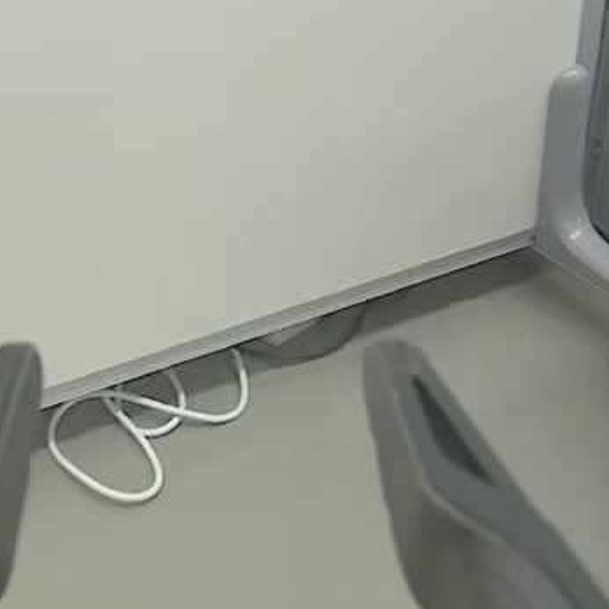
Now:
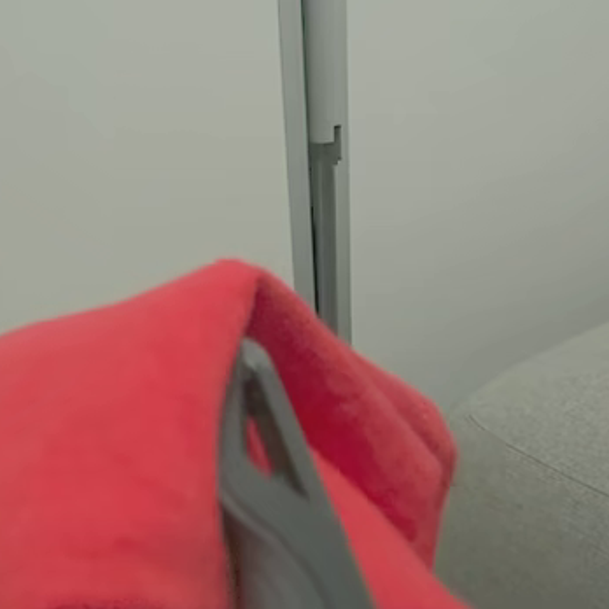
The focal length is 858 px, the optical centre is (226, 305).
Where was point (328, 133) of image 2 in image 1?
out of view
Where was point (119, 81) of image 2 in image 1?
out of view
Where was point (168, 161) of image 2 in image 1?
out of view
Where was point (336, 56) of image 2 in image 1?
out of view
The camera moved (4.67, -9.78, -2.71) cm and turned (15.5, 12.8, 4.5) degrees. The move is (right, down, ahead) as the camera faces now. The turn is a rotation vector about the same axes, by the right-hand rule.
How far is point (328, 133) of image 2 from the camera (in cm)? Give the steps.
Match in image 1: out of view, so can't triangulate
Depth ~ 81.5 cm
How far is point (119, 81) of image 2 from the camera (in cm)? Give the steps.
Match in image 1: out of view, so can't triangulate
Depth ~ 67.6 cm
